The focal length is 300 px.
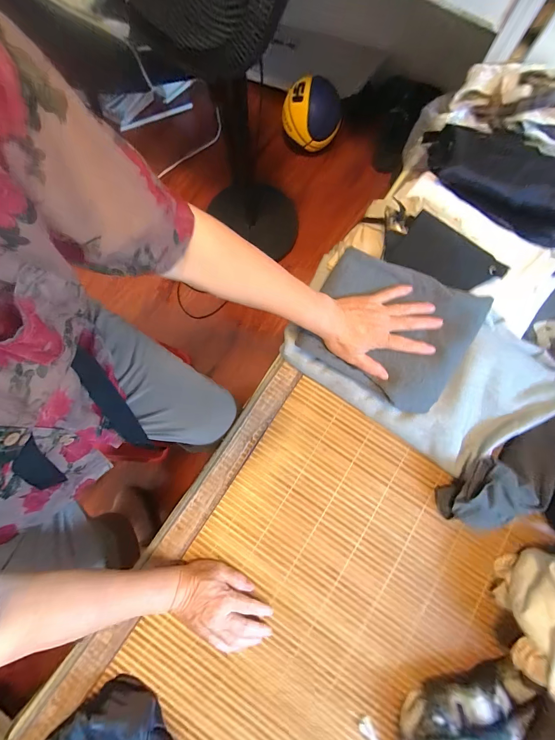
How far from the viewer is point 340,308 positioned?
0.42 meters

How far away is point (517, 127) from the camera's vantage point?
19.52 inches

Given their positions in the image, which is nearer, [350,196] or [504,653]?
[504,653]

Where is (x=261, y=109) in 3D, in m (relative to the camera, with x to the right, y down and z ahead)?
(-0.062, -1.008, 1.155)

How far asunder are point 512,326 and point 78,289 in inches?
23.84

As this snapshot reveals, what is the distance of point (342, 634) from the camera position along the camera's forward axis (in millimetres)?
455

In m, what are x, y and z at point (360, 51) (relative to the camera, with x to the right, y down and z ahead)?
(0.304, -1.165, 1.089)

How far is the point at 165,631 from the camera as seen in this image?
44.8 centimetres

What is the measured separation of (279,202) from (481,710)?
55.94 inches

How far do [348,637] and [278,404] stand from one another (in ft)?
1.21

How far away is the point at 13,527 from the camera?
38.9 centimetres

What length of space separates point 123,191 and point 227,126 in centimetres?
132.3

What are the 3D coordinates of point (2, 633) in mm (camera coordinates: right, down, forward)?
(-264, 252, 286)

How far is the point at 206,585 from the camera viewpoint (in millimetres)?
425

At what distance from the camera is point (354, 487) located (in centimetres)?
49.5

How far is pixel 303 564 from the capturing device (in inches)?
18.45

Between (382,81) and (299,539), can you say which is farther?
(382,81)

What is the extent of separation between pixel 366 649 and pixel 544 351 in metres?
0.54

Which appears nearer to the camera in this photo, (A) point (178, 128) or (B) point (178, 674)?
(B) point (178, 674)

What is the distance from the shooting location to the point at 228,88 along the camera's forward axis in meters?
1.11

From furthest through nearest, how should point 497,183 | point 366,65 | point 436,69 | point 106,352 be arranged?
point 366,65, point 436,69, point 497,183, point 106,352

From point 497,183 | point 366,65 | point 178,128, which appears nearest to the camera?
point 497,183

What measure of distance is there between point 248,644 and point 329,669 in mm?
131
